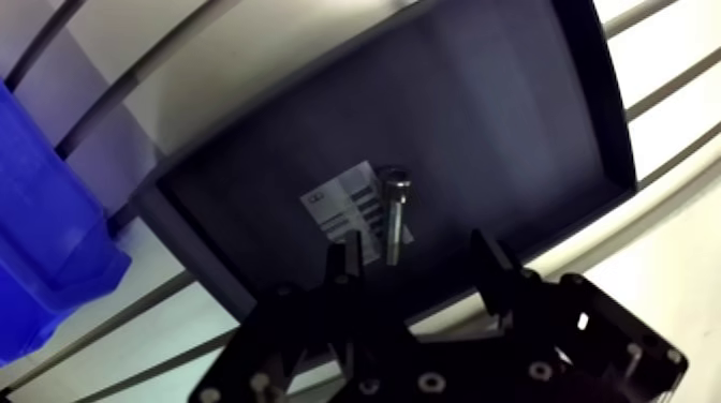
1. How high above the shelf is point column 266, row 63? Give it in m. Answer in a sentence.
It's 0.00 metres up.
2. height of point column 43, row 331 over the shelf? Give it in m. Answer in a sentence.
It's 0.04 metres up.
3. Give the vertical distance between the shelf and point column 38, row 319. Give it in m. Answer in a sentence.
Its height is 0.03 metres.
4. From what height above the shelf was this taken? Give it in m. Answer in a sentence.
The camera is at 0.18 metres.
